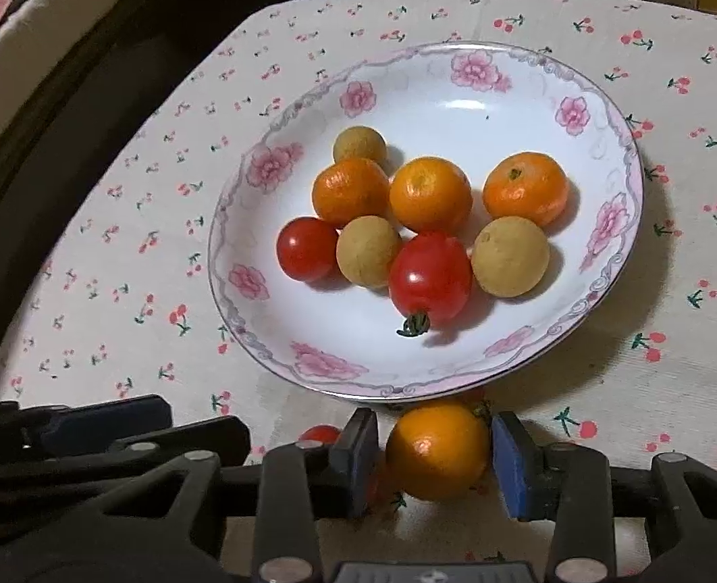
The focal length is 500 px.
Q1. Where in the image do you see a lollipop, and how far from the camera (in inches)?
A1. The camera can't see the lollipop from here.

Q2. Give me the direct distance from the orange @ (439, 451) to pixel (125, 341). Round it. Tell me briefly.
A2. roughly 8 in

